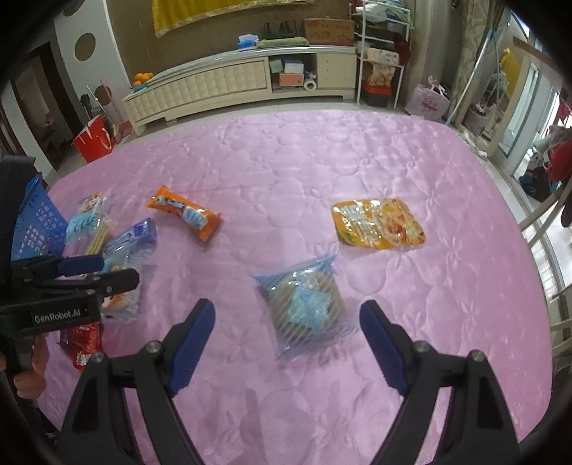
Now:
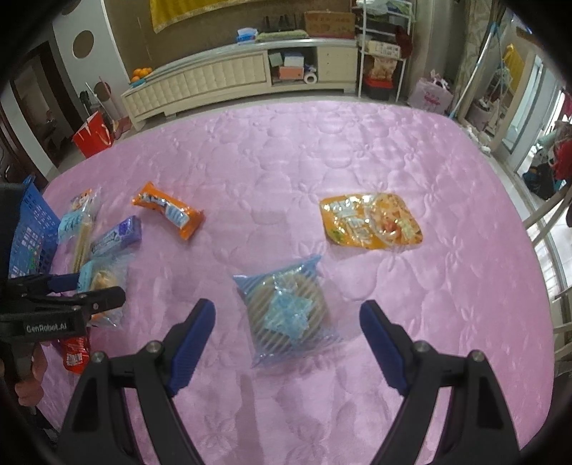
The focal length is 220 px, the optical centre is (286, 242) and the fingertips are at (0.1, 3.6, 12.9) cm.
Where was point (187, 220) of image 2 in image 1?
[206, 223]
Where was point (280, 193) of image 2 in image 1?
[293, 198]
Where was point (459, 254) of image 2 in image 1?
[458, 253]
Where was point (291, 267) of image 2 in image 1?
[309, 266]
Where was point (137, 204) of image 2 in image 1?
[152, 207]
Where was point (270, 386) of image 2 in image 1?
[292, 377]
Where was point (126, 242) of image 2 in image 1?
[142, 243]
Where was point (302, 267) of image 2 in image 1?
[320, 265]
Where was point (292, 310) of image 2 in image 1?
[313, 304]
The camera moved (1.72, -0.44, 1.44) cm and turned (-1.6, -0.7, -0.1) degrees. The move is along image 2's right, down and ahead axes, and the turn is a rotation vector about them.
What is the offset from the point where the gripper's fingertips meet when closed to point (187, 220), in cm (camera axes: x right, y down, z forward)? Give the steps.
Same point in image 1: (206, 223)
Lens distortion: too large to triangulate
Estimated depth ≈ 19.3 cm
Right of the camera ≈ -9.4 cm
Down from the camera ≈ -2.1 cm
From the fingertips = (right, down, depth) - fingertips = (-9.4, -2.1, 19.3) - (0.1, 3.6, 12.9) = (-9.5, -5.7, 6.4) cm
Would the fingertips close on that exact spot? no
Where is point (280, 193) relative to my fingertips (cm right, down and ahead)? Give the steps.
Same point in image 1: (293, 198)
Lens distortion: small
Without the rotation = (293, 198) rotated by (1.6, 0.7, 0.1) degrees = (296, 192)
Parallax in x = 296 - 280 = 16 px
Pixels from centre = 296 - 286 = 10 px
Depth = (focal length × move right - pixels from centre × move ahead) / parallax = (220 × 1.72 - 10 × 1.44) / 16 = (378.4 - 14.4) / 16 = 364 / 16 = 22.8 cm
Right of the camera = (x - centre x) × depth / focal length = (280 - 286) × 22.8 / 220 = -0.6 cm
Down from the camera = (y - centre y) × depth / focal length = (193 - 242) × 22.8 / 220 = -5.1 cm
From the fingertips = (right, down, depth) - fingertips = (-0.6, -5.1, 22.8) - (0.1, 3.6, 12.9) = (-0.7, -8.7, 9.9) cm
Would the fingertips close on that exact spot? no
